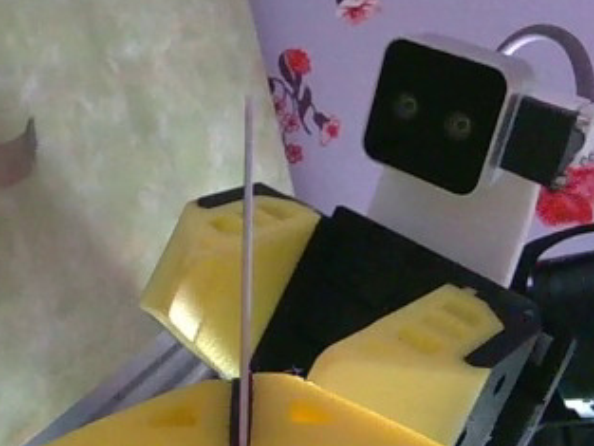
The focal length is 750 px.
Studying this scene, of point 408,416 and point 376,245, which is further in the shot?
point 376,245

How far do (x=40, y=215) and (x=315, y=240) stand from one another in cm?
19.0

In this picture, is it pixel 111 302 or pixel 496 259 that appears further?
pixel 111 302

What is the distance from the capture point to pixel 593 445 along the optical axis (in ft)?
1.164

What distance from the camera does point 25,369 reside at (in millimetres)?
341

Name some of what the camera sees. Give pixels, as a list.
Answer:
- thin card [245,255]

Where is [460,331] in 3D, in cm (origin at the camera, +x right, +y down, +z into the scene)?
(3.8, 2.5, 18.6)

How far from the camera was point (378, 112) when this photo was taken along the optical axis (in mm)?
231

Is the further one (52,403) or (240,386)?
(52,403)

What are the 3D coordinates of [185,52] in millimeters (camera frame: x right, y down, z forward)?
(-85, -129, 551)

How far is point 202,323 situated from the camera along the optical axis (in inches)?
7.52

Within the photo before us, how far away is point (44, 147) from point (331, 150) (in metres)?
0.420

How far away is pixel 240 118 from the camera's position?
0.635m

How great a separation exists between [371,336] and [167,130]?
363mm

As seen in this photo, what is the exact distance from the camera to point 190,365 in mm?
500

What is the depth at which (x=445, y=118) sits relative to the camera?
0.223 m

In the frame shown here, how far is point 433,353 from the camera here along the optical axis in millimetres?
171

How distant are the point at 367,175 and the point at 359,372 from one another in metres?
0.606
